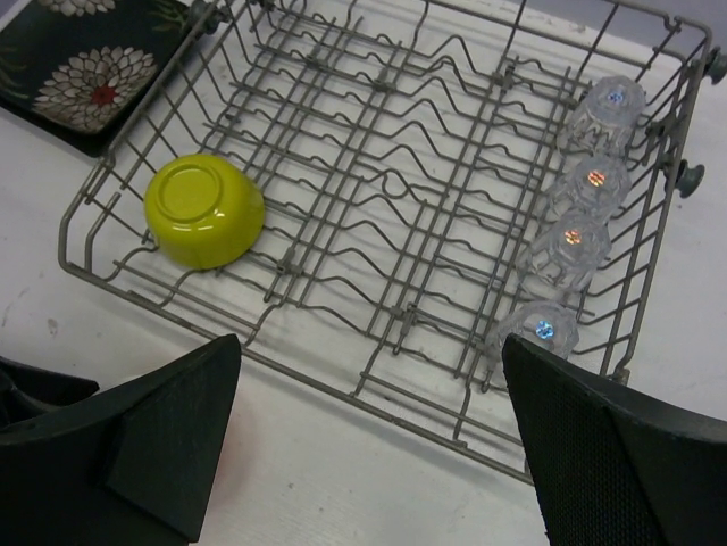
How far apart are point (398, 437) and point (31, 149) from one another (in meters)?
0.497

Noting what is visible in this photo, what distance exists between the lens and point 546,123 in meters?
0.470

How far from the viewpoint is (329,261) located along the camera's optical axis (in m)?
0.435

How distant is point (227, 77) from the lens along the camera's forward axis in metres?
0.510

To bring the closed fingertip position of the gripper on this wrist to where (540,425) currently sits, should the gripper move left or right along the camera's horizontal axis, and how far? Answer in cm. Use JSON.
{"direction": "right", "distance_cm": 4.6}

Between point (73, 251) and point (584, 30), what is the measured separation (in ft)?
2.022

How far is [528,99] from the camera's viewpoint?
0.486m

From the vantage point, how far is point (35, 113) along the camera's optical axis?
459 mm

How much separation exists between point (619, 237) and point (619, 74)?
0.208 m

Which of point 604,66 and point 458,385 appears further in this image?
point 604,66

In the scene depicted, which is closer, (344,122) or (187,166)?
(187,166)

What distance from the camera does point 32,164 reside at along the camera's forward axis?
48.0 centimetres

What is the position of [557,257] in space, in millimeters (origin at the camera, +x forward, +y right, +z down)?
(354, 147, -18)

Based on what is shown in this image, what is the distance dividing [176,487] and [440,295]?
1.081 ft

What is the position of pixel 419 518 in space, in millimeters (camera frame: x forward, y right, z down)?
(365, 39, 196)

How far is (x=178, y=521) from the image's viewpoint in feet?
0.339

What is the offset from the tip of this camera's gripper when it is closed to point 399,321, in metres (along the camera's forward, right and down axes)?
(0.266, 0.026, 0.020)

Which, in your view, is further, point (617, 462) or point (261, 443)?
point (261, 443)

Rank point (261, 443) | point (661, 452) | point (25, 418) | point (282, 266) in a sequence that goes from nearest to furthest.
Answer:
point (661, 452) < point (25, 418) < point (261, 443) < point (282, 266)

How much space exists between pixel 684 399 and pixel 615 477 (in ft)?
1.276

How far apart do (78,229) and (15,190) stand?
3.60 inches

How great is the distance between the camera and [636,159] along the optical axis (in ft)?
1.478

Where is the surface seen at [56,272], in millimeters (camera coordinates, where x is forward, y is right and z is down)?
(441, -316, -8)

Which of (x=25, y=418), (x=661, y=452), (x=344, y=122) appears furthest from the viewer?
(x=344, y=122)

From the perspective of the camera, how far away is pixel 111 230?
45.3 cm

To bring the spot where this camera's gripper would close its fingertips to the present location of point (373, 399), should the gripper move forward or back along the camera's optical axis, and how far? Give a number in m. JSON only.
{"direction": "forward", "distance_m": 0.245}

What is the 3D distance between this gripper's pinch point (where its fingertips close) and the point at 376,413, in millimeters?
200
